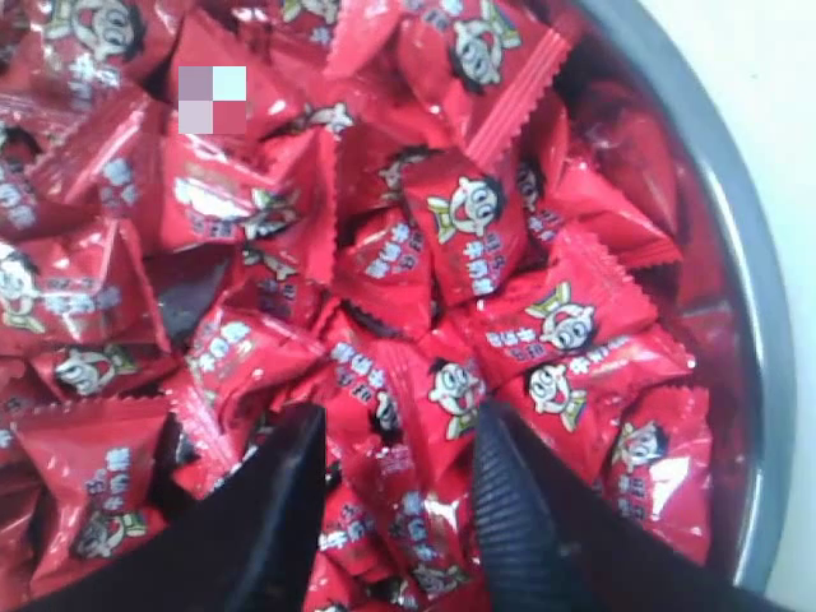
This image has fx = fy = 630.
Input: Give the end-effector-frame move to the red candy near 658,478, all three parts.
(A) right by 5.3 centimeters, then down by 1.3 centimeters, then forward by 0.6 centimeters
(B) left by 5.3 centimeters, then down by 1.3 centimeters, then forward by 0.6 centimeters
Output: (A)
